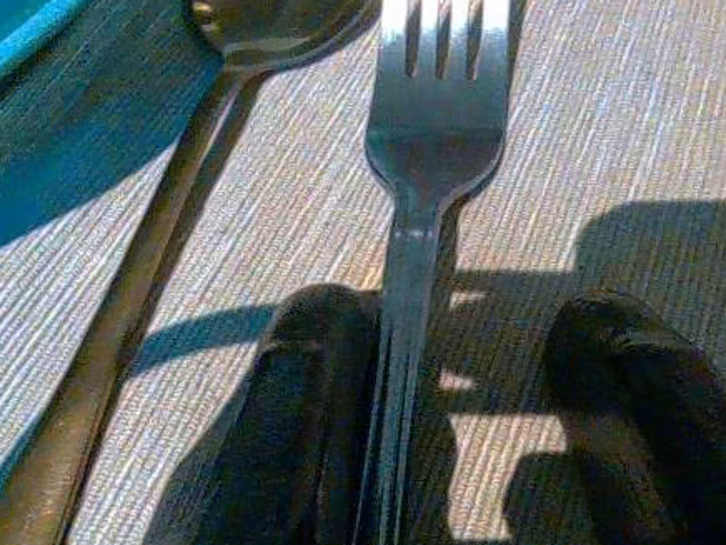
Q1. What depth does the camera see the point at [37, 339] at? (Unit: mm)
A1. 106

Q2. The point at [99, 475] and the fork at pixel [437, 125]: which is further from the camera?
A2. fork at pixel [437, 125]

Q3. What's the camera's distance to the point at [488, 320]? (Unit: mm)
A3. 104

